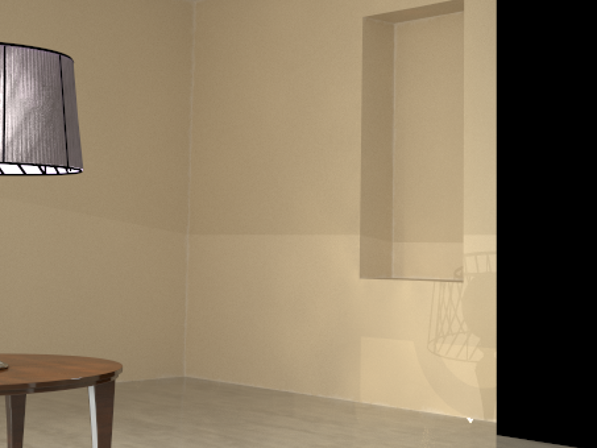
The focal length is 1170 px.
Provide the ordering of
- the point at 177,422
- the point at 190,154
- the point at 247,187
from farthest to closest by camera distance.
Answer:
the point at 190,154
the point at 247,187
the point at 177,422

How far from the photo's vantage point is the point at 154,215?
6903 millimetres

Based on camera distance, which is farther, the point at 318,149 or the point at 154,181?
the point at 154,181

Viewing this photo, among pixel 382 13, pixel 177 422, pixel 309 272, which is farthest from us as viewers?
pixel 309 272

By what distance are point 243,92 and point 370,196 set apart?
1.17m

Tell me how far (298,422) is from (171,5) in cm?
287

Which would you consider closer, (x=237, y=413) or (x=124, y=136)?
(x=237, y=413)

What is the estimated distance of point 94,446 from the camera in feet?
8.54

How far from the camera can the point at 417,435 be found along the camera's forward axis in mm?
4872

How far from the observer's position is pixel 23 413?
9.52ft

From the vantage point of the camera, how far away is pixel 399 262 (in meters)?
6.02

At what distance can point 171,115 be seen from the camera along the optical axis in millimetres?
6973

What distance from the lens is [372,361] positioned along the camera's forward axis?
229 inches

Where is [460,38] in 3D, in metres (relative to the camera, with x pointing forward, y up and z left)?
(5.72, 0.92, -0.81)

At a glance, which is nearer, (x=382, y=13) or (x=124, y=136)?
(x=382, y=13)

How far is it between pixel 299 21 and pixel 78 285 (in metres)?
1.89

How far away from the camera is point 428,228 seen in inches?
231

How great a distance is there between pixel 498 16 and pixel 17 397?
111 inches

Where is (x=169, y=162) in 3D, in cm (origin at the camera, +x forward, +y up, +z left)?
(697, 37, 76)

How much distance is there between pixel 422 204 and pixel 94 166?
193cm

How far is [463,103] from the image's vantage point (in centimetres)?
570

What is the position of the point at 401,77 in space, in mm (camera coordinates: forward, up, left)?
(6037, 766, -535)

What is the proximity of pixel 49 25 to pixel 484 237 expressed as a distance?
275 cm
